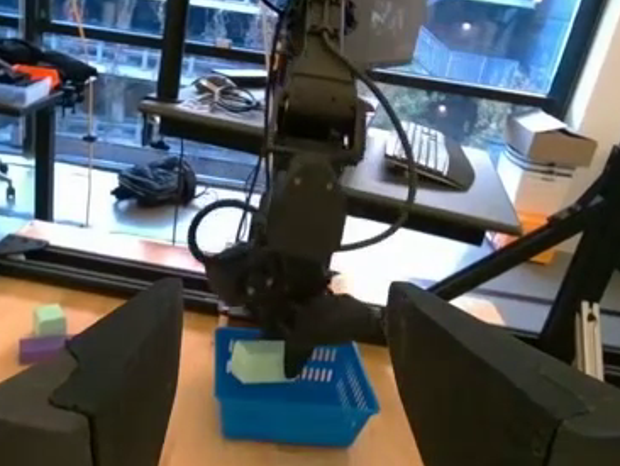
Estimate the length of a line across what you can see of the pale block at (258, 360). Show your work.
Real size ≈ 4.3 cm
Endpoints: (257, 339), (260, 383)
Size in pixels = sqrt((260 - 257)^2 + (383 - 339)^2) = 44 px
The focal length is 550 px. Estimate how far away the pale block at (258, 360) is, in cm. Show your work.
Distance = focal length * real size / size in pixels = 550 * 4.3 / 44 = 53.8 cm
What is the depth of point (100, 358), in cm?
7.1
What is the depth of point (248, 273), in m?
0.478
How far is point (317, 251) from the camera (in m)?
0.440
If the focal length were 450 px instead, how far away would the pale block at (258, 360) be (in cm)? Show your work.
Distance = focal length * real size / size in pixels = 450 * 4.3 / 44 = 44.0 cm
